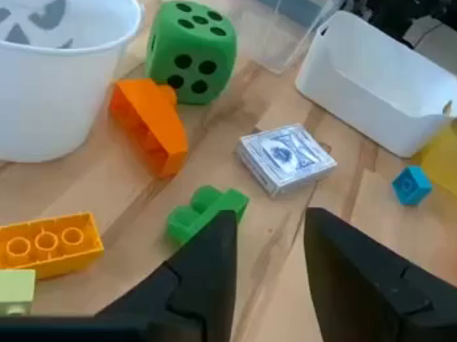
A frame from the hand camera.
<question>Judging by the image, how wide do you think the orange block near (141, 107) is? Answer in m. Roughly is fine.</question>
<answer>0.05 metres</answer>
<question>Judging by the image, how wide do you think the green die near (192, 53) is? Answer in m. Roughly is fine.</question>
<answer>0.08 metres</answer>
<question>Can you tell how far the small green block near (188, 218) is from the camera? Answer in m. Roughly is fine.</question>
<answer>0.32 metres</answer>
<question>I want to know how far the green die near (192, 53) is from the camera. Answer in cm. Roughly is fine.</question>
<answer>41 centimetres</answer>
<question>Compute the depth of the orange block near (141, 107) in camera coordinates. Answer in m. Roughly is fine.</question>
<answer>0.38 metres</answer>
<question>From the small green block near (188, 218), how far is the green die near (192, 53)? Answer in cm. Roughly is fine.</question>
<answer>17 centimetres</answer>
